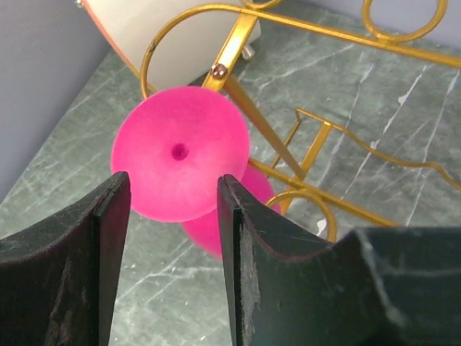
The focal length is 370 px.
remaining fingertip advance to the pink bowl at [183, 139] (cm) = 4
